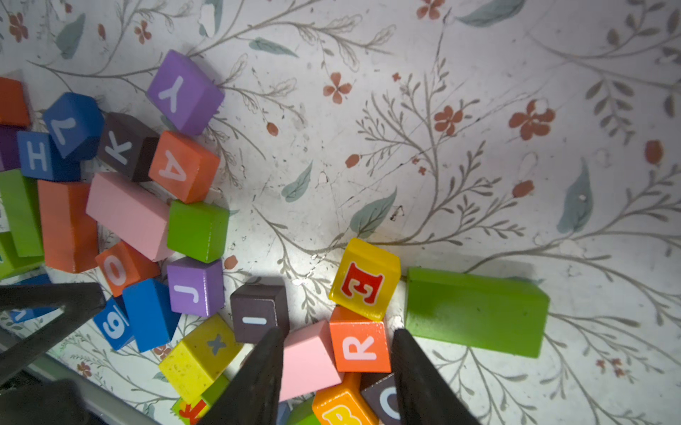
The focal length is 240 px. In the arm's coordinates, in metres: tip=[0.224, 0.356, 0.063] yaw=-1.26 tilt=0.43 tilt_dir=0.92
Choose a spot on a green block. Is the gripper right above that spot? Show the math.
Green block: pixel (471, 310)
Where the gripper would land: (352, 311)
Error right in the picture ≈ 0.056 m
Error up in the picture ≈ 0.004 m
Picture right, in the arm's axes = (cos(yaw), sin(yaw)) = (cos(-1.26), sin(-1.26)) = (0.306, -0.952)
Picture up, in the arm's axes = (-sin(yaw), cos(yaw)) = (0.952, 0.306)
Move = error right × picture right + error up × picture up = 0.056 × (0.306, -0.952) + 0.004 × (0.952, 0.306) = (0.021, -0.052) m
New position = tip + move = (0.224, 0.356) + (0.021, -0.052) = (0.245, 0.304) m
Distance to move = √(0.021² + (-0.052)²) = 0.056 m
Lined up (within 0.02 m)? 0.056 ≥ 0.02, so no
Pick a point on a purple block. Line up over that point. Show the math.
Purple block: pixel (183, 92)
Where the gripper would land: (352, 311)
Error right in the picture ≈ -0.094 m
Error up in the picture ≈ 0.105 m
Picture right, in the arm's axes = (cos(yaw), sin(yaw)) = (cos(-1.26), sin(-1.26)) = (0.306, -0.952)
Picture up, in the arm's axes = (-sin(yaw), cos(yaw)) = (0.952, 0.306)
Move = error right × picture right + error up × picture up = -0.094 × (0.306, -0.952) + 0.105 × (0.952, 0.306) = (0.071, 0.122) m
New position = tip + move = (0.224, 0.356) + (0.071, 0.122) = (0.295, 0.478) m
Distance to move = √(0.071² + 0.122²) = 0.141 m
Already lined up (within 0.02 m)? 0.141 ≥ 0.02, so no
